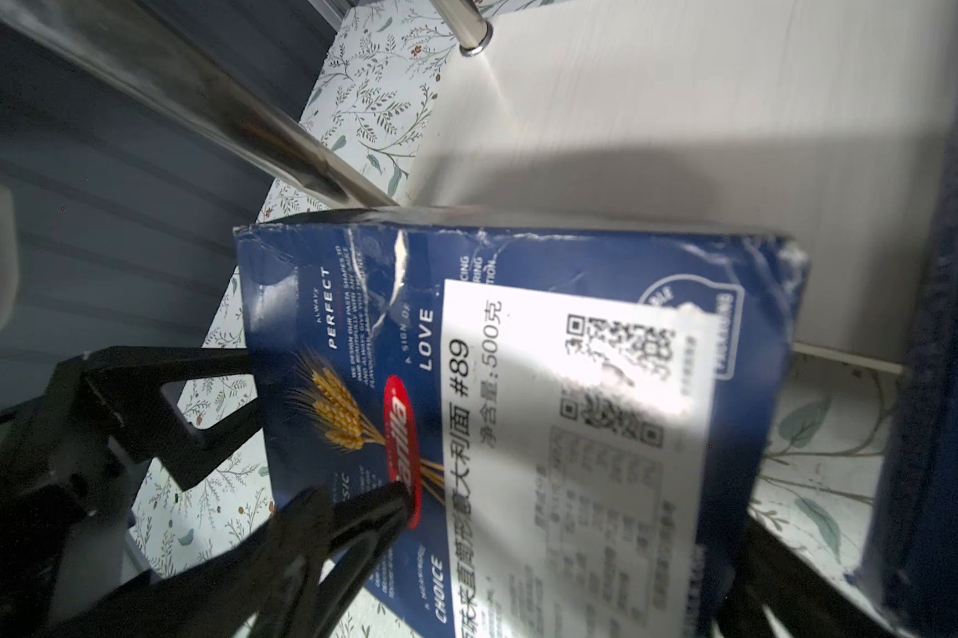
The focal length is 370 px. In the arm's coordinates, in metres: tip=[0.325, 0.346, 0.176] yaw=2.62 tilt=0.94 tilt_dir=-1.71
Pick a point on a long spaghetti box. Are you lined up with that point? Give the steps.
Long spaghetti box: pixel (536, 367)
Where the gripper would land if lowered vertically: (507, 509)
Error right in the image ≈ 0.017 m
Error up in the image ≈ 0.028 m
Image right, in the arm's axes = (cos(yaw), sin(yaw)) = (cos(2.62), sin(2.62)) = (-0.867, 0.498)
Image up, in the arm's axes = (-sin(yaw), cos(yaw)) = (-0.498, -0.867)
Move = error right × image right + error up × image up = 0.017 × (-0.867, 0.498) + 0.028 × (-0.498, -0.867) = (-0.029, -0.016) m
Goal = tip + move = (0.325, 0.346) + (-0.029, -0.016) = (0.296, 0.330) m
Length of the move = √((-0.029)² + (-0.016)²) = 0.033 m
Lined up (within 0.02 m)? 0.033 ≥ 0.02, so no
